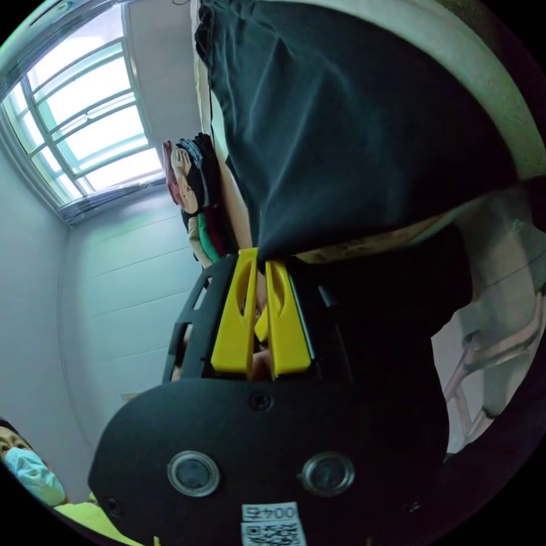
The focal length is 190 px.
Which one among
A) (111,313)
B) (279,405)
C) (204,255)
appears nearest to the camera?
(279,405)

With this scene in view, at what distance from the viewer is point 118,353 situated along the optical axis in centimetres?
169.2

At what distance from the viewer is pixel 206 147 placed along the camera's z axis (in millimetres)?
811

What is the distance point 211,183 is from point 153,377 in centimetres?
214.6

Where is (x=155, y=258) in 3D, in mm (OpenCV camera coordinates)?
(-1493, -170, 2098)

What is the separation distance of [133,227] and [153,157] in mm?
1039

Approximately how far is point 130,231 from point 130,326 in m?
1.311

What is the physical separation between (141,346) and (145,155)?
2.507 metres

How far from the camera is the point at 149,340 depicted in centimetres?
182.1

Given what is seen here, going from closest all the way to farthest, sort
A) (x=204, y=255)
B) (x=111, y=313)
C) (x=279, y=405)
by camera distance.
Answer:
(x=279, y=405)
(x=204, y=255)
(x=111, y=313)

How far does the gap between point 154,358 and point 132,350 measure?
1.023ft

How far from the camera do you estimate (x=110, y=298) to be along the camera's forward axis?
1850 mm

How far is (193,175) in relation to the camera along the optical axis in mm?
790

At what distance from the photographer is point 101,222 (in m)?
2.093

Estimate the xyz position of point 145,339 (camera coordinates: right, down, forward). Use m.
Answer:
(-1.484, 0.799, 1.813)

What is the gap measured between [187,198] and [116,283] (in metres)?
1.957

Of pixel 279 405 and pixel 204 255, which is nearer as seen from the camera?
pixel 279 405

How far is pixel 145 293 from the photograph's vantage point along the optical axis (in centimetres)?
196.0

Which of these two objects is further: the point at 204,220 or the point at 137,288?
the point at 137,288

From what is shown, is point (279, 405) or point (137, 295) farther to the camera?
point (137, 295)

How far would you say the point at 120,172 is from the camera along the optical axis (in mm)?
1948

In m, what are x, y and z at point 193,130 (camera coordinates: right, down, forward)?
(-1.003, -1.784, 1.801)

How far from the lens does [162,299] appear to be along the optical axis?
1977 millimetres
